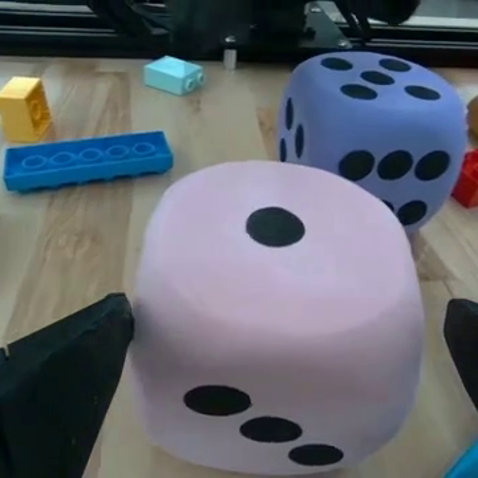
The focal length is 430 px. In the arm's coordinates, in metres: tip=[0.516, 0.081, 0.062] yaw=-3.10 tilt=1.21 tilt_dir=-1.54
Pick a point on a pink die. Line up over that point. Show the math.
Pink die: at (276, 306)
Where the gripper would land: (292, 314)
Offset right in the picture ≈ -0.004 m
Offset up in the picture ≈ -0.003 m
Picture right, in the arm's axes = (cos(yaw), sin(yaw)) = (cos(-3.10), sin(-3.10)) = (-0.999, -0.042)
Picture up, in the arm's axes = (-sin(yaw), cos(yaw)) = (0.042, -0.999)
Move = offset right × picture right + offset up × picture up = -0.004 × (-0.999, -0.042) + (-0.003) × (0.042, -0.999) = (0.004, 0.003) m
New position = tip + move = (0.516, 0.081) + (0.004, 0.003) = (0.520, 0.084) m
Length of the move = √(0.004² + 0.003²) = 0.005 m
Lined up already (within 0.02 m)? 0.005 < 0.02, so yes
